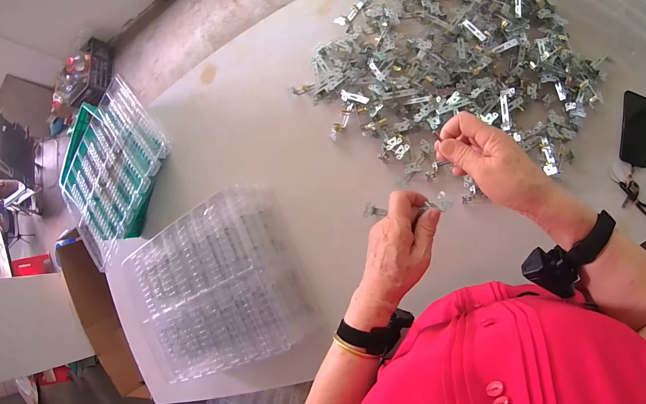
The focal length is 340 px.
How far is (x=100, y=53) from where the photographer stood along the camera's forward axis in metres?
2.181

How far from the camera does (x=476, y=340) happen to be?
0.802ft

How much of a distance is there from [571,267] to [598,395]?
18.1 cm

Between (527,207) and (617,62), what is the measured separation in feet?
1.888

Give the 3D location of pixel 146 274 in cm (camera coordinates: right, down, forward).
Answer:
(-45.7, 18.0, 78.1)

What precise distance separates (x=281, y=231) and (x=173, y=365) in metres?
0.453

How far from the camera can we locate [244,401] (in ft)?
3.251

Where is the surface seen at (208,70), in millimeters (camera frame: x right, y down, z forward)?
(-334, -367, 886)

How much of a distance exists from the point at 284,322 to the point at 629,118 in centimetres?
83.8

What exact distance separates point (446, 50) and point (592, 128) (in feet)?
1.176

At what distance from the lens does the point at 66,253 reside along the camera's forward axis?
5.532 feet

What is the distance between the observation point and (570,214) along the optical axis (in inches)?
10.30

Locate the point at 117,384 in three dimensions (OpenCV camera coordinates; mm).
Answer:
(-1210, 1005, 1478)

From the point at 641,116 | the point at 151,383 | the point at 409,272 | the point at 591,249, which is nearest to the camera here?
the point at 591,249

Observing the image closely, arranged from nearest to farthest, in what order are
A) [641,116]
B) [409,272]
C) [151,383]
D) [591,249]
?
[591,249]
[409,272]
[641,116]
[151,383]

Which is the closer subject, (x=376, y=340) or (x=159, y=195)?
(x=376, y=340)

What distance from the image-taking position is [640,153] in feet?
1.578

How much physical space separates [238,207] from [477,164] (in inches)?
19.00

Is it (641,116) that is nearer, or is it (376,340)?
(376,340)

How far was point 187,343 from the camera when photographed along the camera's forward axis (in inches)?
28.77

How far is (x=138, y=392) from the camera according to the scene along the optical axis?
1.443 metres

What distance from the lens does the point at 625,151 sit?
49.6 cm
